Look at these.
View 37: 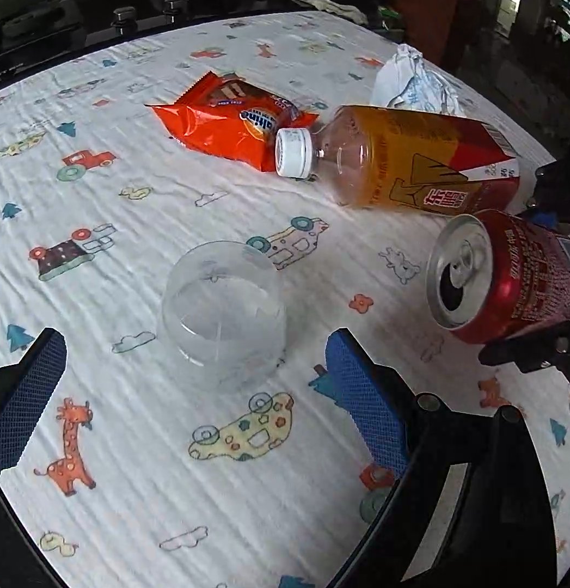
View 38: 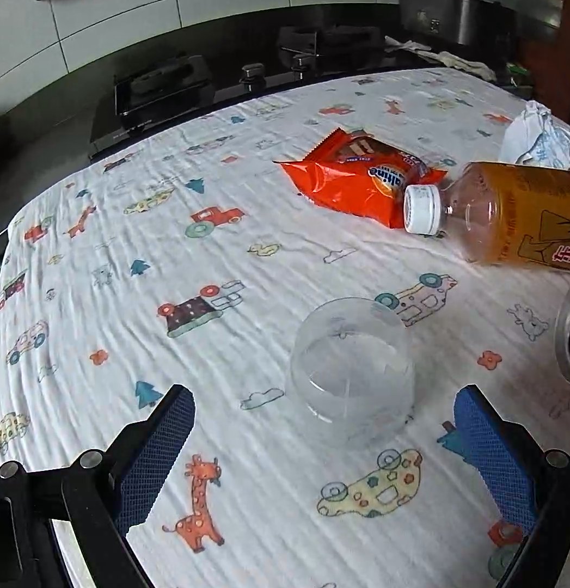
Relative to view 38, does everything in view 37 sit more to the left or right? Left
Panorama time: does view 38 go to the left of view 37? Yes
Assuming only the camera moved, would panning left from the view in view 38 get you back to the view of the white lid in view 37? No
